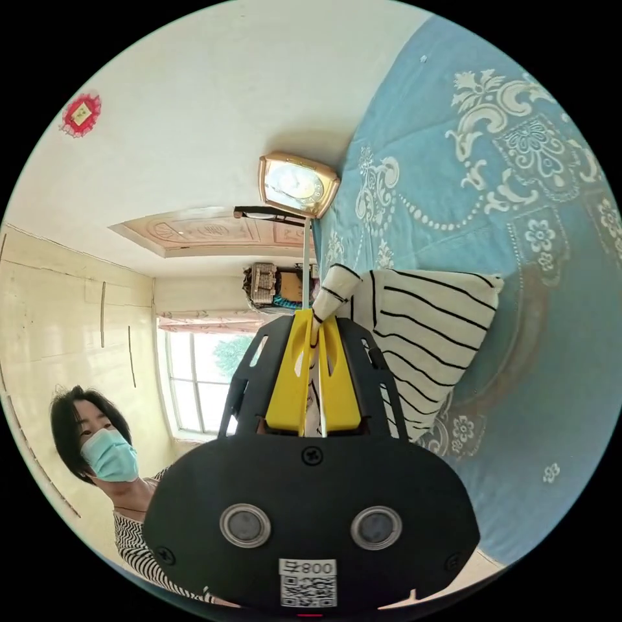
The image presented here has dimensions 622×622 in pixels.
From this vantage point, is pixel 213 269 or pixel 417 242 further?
pixel 213 269

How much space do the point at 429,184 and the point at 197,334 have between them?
12.160ft

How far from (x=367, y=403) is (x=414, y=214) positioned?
1.115ft

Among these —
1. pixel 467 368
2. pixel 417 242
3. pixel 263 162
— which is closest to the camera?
pixel 467 368

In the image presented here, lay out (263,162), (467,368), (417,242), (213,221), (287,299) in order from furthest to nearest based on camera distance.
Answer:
(287,299)
(213,221)
(263,162)
(417,242)
(467,368)

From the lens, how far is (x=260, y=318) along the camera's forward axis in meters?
2.913

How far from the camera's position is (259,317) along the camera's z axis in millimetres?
2911

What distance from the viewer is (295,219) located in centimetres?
111.4

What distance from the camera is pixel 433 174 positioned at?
20.3cm

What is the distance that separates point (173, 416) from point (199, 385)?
112.7 centimetres

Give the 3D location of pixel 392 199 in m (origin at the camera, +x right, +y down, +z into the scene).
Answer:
(0.173, -0.255, 0.329)

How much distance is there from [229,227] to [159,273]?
2083 mm

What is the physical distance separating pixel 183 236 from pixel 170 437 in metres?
4.052

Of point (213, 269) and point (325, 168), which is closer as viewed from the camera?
point (325, 168)

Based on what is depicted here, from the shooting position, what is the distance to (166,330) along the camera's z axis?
258.3 centimetres

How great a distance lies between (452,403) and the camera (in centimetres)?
18.5

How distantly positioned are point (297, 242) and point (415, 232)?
1.700 m

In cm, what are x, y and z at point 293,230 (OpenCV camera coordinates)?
(-17.6, -74.8, 150.2)

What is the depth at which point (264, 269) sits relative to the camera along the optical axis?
2.182 m

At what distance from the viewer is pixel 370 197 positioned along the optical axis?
41.6 centimetres

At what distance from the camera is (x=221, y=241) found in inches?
66.64

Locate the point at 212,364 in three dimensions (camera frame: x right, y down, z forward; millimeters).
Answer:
(-1932, 937, 3090)

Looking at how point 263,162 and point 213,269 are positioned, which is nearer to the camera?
point 263,162
